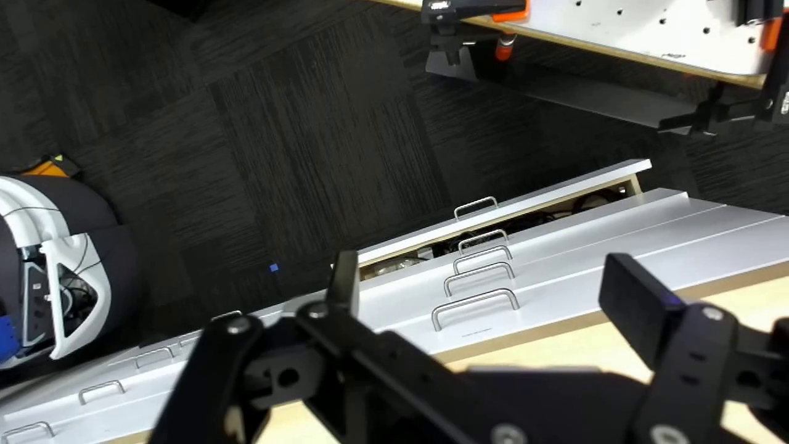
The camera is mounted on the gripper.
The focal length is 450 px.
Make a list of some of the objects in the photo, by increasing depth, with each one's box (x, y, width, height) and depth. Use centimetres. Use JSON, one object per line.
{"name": "white perforated board", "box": [510, 0, 261, 75], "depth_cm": 41.7}
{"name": "white drawer cabinet", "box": [0, 160, 789, 284], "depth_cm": 66.7}

